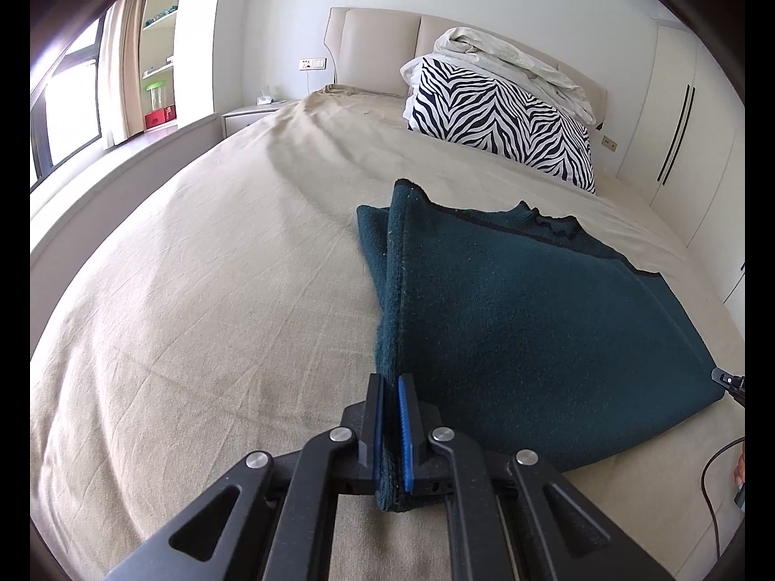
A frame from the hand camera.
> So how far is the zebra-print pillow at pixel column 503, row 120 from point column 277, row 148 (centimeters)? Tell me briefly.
My estimate is 57.6 centimetres.
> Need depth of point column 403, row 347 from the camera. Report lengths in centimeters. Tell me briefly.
I'd estimate 13.9 centimetres.
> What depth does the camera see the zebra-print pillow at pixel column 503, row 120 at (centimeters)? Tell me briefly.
55.5 centimetres.
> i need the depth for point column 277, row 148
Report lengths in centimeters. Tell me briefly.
36.2 centimetres, roughly.
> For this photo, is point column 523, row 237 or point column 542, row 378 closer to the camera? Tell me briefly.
It looks like point column 542, row 378 is nearer.
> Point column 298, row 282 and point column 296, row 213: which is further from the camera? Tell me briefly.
It's point column 296, row 213.
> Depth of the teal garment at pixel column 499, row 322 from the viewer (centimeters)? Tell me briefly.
Maybe 16.5 centimetres.
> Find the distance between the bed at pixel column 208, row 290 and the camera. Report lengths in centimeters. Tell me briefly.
Roughly 16.1 centimetres from the viewpoint.
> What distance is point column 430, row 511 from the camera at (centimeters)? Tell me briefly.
It's about 10.1 centimetres away.
